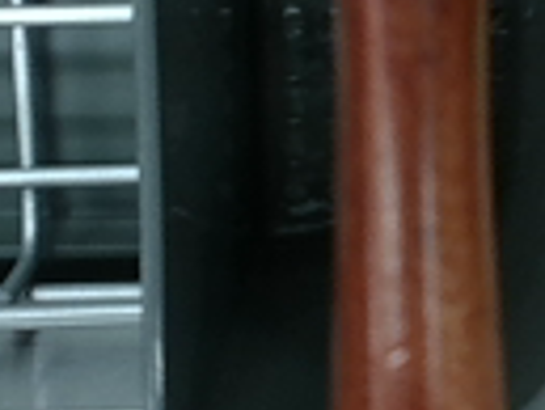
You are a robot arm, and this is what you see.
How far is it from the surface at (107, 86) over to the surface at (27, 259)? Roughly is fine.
roughly 0.04 metres
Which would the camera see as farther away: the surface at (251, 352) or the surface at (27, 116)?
the surface at (27, 116)
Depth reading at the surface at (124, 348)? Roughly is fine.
roughly 0.20 metres
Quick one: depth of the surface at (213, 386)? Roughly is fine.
roughly 0.17 metres
